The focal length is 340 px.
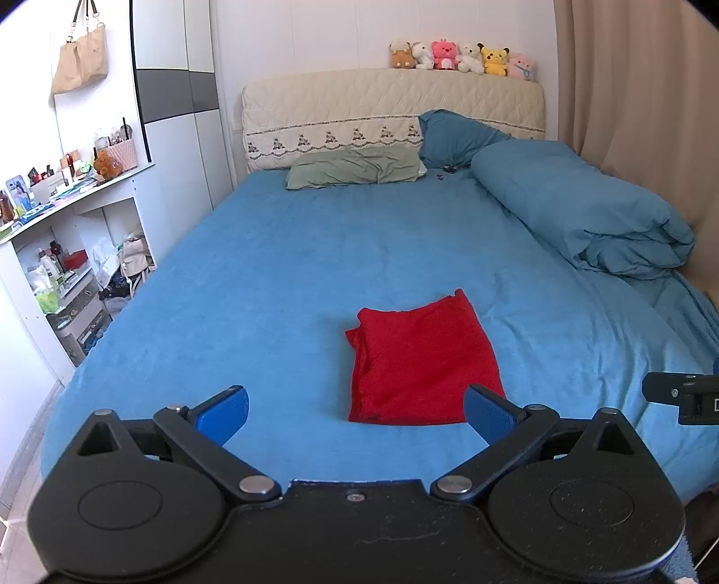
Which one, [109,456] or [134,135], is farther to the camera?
[134,135]

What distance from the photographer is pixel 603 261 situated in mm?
672

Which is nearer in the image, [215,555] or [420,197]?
[215,555]

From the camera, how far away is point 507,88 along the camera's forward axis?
4.755 feet

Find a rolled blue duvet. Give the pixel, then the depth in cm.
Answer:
[580, 211], 69.7 cm

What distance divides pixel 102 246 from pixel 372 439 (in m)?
1.367

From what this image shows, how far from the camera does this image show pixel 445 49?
140.6 cm

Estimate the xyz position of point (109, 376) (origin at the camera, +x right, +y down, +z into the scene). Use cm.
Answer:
(-45.2, 11.5, 48.3)

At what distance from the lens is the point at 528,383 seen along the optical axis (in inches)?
16.63

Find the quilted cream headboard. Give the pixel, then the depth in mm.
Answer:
[391, 103], 1550 mm

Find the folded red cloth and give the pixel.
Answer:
(420, 360)

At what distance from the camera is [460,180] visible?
1.347m

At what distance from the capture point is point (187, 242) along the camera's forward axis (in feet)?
3.258

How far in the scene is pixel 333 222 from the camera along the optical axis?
40.36 inches

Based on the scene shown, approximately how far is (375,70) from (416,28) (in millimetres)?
395

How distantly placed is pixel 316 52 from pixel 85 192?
1.434m

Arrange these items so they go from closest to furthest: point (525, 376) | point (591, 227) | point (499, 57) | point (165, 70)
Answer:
point (525, 376), point (591, 227), point (165, 70), point (499, 57)

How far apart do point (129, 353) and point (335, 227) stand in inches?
26.30

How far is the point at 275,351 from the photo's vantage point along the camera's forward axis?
1.754 feet

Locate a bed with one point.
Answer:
(279, 270)

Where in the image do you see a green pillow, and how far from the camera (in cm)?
[355, 169], 140.7 cm

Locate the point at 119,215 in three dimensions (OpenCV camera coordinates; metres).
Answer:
(-0.991, -0.403, 1.094)
